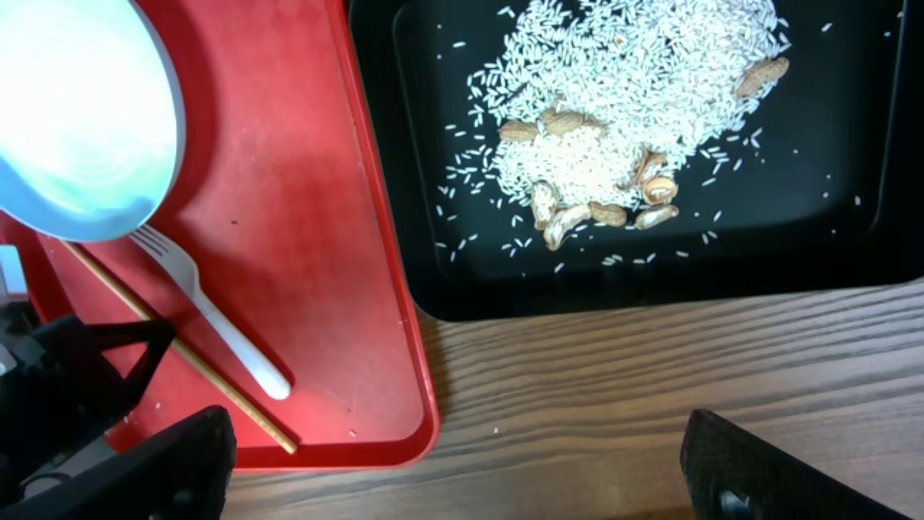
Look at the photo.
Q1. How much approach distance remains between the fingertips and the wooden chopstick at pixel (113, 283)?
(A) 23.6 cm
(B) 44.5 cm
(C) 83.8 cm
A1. (A) 23.6 cm

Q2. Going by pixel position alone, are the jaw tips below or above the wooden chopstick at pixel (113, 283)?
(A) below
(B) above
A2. (A) below

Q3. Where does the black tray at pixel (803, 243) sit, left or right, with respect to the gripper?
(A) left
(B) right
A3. (B) right

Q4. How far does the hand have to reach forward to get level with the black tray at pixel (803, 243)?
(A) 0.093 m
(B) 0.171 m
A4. (B) 0.171 m

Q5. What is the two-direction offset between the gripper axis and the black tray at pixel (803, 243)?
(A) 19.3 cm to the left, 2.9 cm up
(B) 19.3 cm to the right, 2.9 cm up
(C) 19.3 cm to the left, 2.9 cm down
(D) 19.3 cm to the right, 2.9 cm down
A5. (D) 19.3 cm to the right, 2.9 cm down

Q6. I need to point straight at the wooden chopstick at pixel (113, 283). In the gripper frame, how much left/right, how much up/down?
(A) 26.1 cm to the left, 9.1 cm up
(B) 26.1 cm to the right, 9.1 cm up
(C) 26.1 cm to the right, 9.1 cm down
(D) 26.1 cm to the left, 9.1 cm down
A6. (D) 26.1 cm to the left, 9.1 cm down

